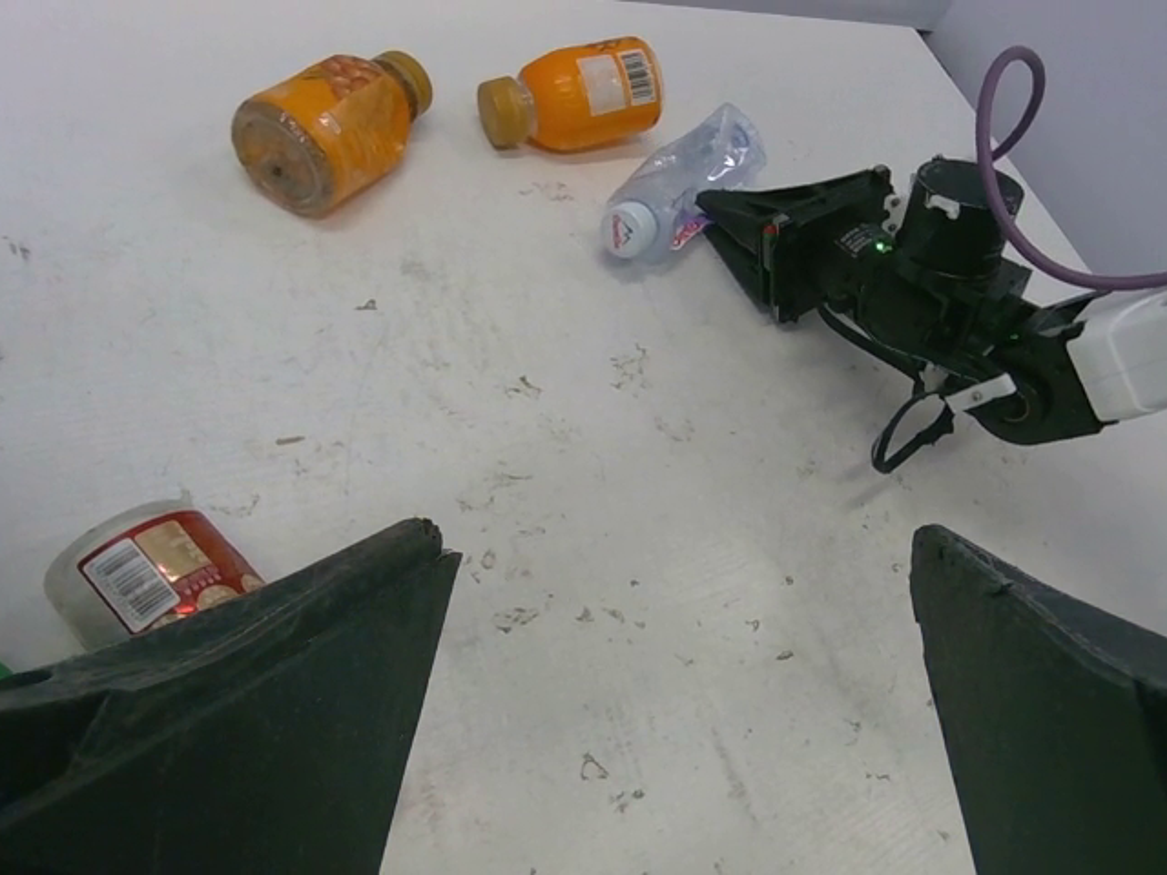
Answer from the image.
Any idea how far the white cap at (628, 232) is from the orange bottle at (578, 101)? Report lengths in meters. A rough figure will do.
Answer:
The distance is about 0.09 meters.
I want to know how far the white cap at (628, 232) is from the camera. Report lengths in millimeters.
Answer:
It's 499 millimeters away.
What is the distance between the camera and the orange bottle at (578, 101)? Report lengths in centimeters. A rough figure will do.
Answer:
Somewhere near 51 centimeters.
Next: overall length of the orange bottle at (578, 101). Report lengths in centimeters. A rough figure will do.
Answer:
12 centimeters, roughly.
